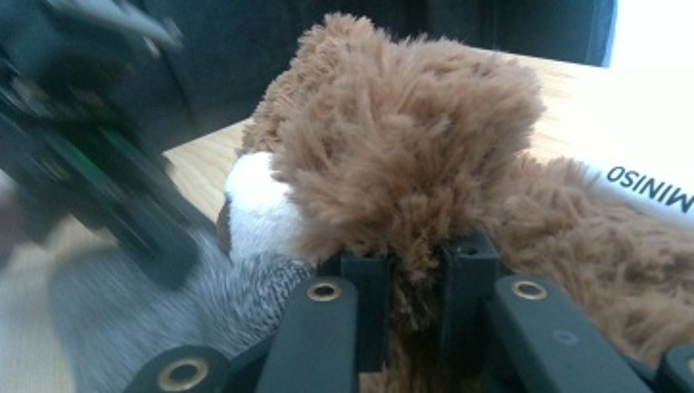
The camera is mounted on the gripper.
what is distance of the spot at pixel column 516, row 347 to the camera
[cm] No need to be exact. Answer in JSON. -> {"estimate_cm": 6}
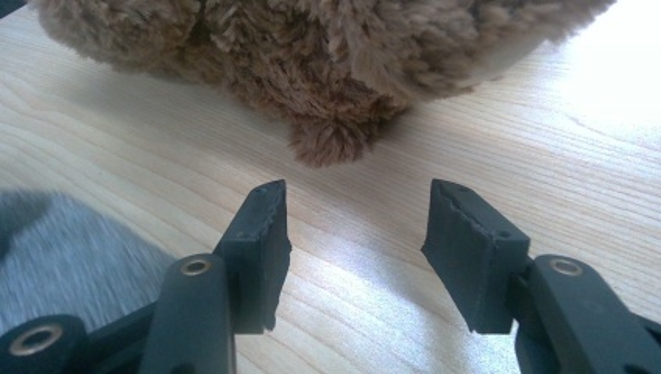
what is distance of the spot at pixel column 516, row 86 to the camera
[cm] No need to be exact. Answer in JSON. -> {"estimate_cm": 17}
